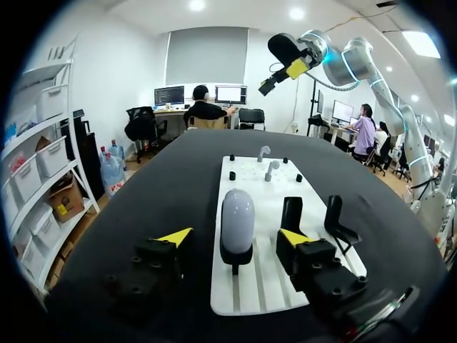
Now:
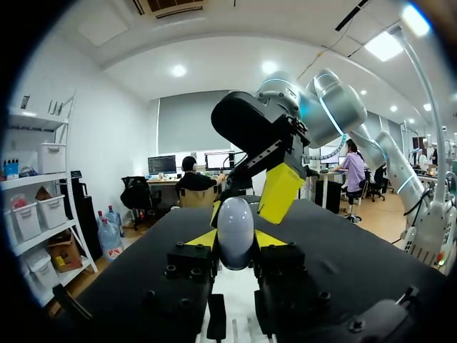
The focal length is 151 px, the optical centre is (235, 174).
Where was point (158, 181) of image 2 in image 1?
[165, 111]
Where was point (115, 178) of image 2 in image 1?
[119, 112]
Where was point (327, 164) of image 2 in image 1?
[338, 120]
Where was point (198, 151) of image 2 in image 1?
[209, 83]
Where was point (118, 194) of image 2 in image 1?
[122, 127]
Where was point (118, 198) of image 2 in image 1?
[121, 131]
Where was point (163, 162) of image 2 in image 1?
[170, 93]
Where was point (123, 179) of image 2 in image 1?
[128, 111]
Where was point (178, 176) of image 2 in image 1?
[186, 106]
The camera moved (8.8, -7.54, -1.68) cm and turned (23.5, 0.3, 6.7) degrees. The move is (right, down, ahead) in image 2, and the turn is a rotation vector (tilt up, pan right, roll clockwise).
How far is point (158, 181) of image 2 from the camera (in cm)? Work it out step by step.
Match in image 1: (165, 111)
Lens distortion: too large to triangulate
Depth by eye ≈ 227.4 cm
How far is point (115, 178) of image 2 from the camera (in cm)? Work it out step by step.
Match in image 1: (119, 112)
Lens distortion: too large to triangulate
Depth by eye ≈ 180.9 cm
